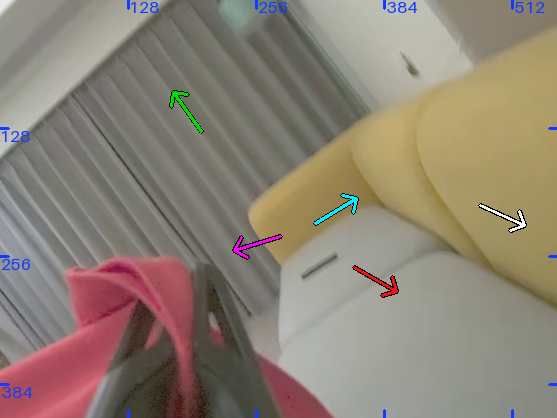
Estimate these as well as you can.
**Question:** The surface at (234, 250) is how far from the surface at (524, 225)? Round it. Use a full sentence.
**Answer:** The vector from the surface at (524, 225) to the surface at (234, 250) has a length of 9 ft.

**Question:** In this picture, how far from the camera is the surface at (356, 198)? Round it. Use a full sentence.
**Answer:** From the look of it, the surface at (356, 198) is 9 ft from the camera.

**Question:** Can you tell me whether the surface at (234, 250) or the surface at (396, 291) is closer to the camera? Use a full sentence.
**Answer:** Between the surface at (396, 291) and the surface at (234, 250), the nearer to the camera turns out to be the surface at (396, 291).

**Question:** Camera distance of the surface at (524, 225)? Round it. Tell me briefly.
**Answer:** The surface at (524, 225) sits 3 ft from the camera.

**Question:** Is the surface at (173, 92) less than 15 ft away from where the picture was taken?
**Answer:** Yep

